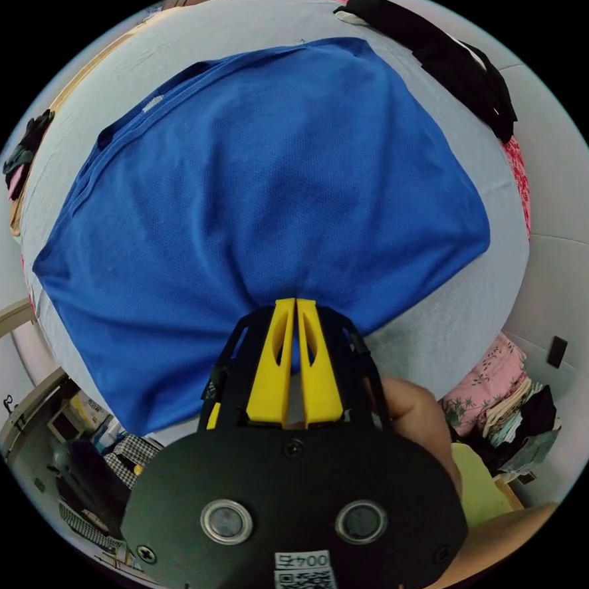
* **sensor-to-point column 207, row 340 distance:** 22.0 cm
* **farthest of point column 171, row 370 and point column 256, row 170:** point column 171, row 370
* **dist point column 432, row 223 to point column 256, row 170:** 23.2 cm
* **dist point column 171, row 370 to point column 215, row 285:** 14.9 cm
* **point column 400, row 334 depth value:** 25.2 cm
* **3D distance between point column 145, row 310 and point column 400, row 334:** 36.9 cm
